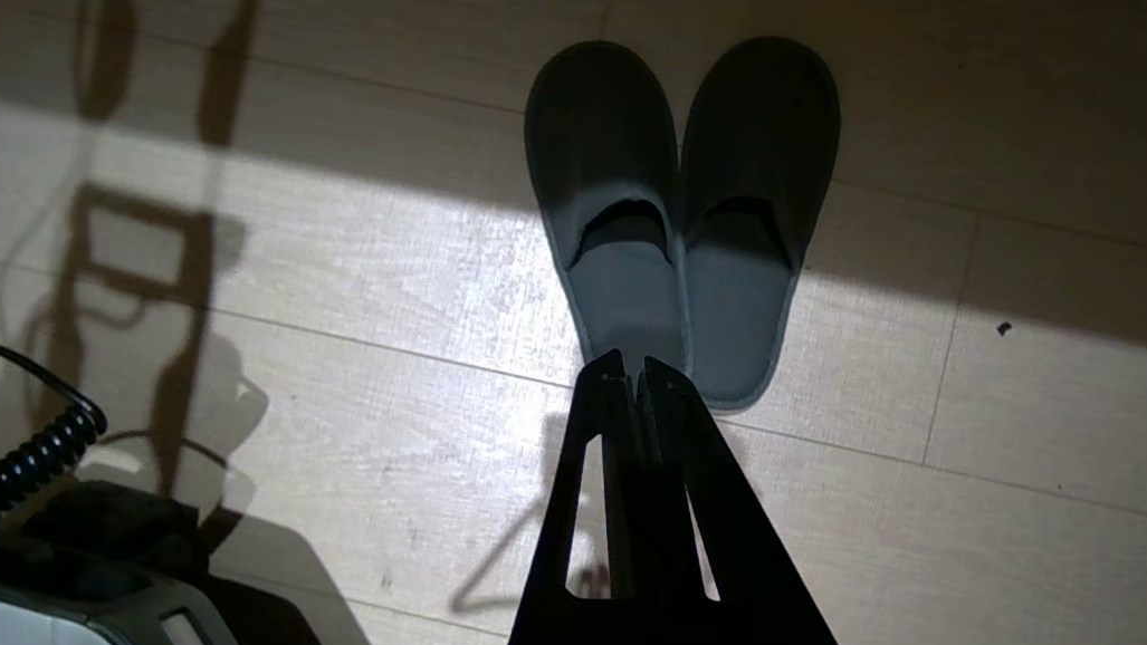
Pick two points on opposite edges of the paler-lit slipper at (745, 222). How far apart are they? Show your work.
Real size ≈ 9.8 cm
Opposite edges: (681, 208), (810, 238)
Apparent size = √((810 − 681)² + (238 − 208)²) = 132 px
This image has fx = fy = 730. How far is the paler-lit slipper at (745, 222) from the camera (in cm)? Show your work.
Depth = focal length × real size / apparent size = 730 × 9.8 / 132 = 54.2 cm
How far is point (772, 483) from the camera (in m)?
0.54
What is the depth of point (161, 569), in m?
0.48
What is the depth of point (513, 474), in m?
0.55
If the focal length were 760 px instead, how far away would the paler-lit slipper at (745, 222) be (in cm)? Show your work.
Depth = focal length × real size / apparent size = 760 × 9.8 / 132 = 56.4 cm
